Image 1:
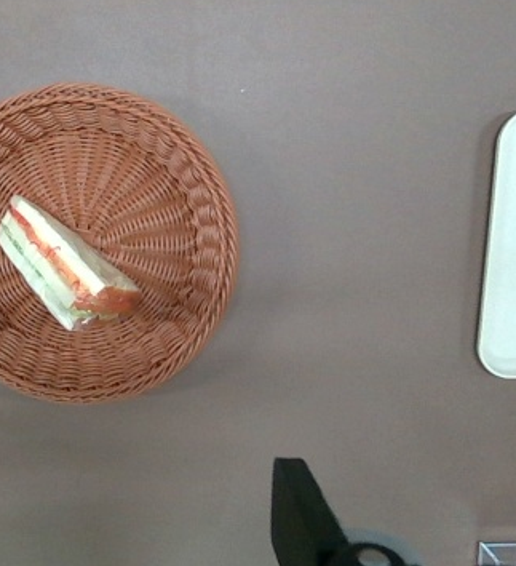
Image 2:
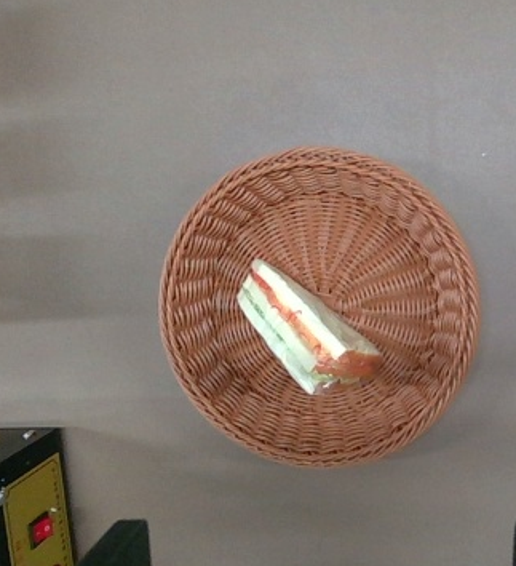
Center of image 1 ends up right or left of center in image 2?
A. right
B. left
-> A
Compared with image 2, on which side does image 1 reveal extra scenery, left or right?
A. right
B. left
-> A
